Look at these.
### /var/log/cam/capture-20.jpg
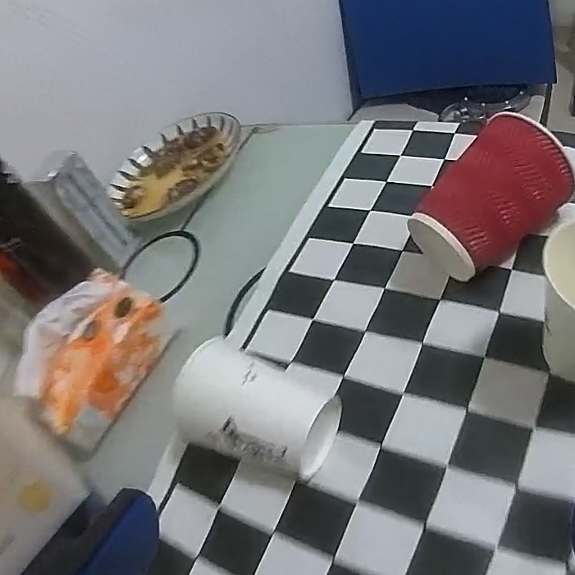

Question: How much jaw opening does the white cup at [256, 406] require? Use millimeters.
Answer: The white cup at [256, 406]: about 64 millimeters.

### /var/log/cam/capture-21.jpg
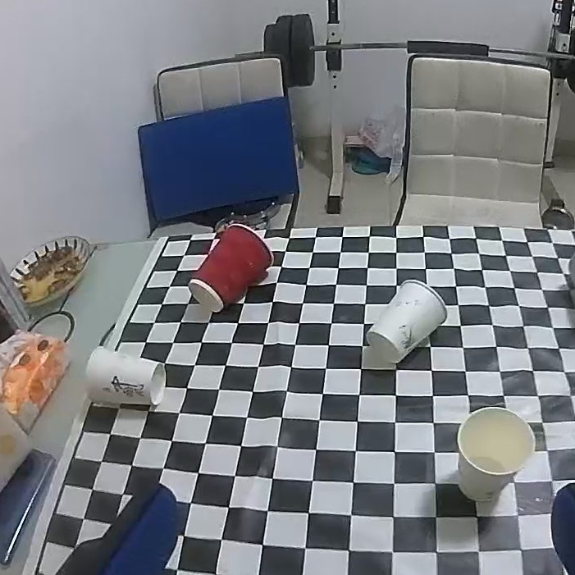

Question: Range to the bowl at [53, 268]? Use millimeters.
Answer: Around 788 millimeters.

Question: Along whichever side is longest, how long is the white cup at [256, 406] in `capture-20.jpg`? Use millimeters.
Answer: 107 millimeters end to end.

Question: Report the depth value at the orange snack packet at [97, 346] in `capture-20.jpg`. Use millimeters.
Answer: The camera is 360 millimeters from the orange snack packet at [97, 346] in `capture-20.jpg`.

